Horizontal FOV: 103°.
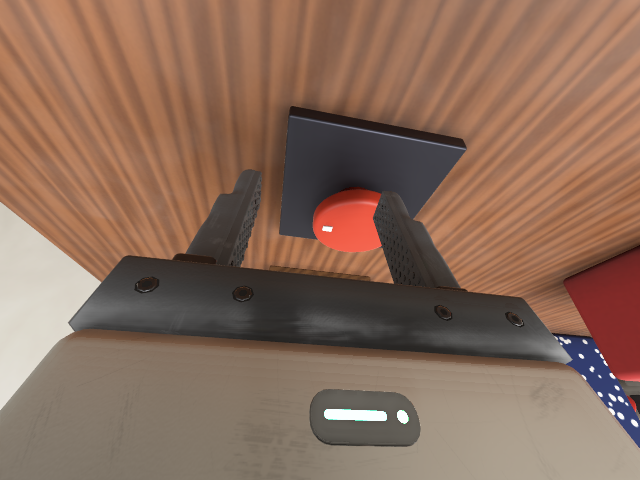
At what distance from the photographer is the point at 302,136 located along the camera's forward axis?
180 mm

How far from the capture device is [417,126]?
0.608ft

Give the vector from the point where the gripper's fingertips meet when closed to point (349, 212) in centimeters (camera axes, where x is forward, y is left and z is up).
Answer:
(4.4, -2.2, -0.5)

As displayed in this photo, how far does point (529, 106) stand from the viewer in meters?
0.17

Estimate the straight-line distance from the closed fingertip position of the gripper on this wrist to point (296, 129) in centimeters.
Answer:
5.9

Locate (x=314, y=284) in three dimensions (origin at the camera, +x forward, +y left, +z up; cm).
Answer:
(6.6, 0.1, -1.1)

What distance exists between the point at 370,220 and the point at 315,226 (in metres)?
0.04

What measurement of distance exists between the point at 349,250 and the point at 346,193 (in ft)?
0.22

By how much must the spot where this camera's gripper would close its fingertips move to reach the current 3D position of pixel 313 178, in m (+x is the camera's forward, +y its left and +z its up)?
(0.062, 0.006, 0.025)

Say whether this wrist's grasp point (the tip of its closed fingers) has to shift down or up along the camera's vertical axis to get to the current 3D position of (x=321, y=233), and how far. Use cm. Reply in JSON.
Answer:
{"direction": "down", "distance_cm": 2.0}

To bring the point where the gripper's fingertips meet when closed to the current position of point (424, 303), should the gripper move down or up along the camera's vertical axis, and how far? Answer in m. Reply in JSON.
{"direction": "down", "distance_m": 0.042}

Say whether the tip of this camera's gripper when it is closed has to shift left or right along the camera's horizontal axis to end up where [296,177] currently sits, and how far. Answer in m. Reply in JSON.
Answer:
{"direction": "left", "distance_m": 0.020}

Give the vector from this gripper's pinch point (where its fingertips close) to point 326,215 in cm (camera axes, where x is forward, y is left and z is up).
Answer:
(4.8, -0.5, -0.7)

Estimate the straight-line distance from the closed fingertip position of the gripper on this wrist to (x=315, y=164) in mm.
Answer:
60

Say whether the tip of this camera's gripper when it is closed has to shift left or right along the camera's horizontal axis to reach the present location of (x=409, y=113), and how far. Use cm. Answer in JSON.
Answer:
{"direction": "right", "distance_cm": 6.2}

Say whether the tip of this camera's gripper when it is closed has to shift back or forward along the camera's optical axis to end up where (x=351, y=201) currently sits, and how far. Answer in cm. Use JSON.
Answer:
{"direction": "forward", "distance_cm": 3.6}

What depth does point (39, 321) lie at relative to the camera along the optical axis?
38.76 inches

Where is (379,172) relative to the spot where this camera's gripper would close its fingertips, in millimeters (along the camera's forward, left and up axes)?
(54, -47, 28)

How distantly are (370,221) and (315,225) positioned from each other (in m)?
0.04

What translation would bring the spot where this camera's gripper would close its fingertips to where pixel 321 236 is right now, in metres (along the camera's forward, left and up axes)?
(0.071, -0.001, -0.023)
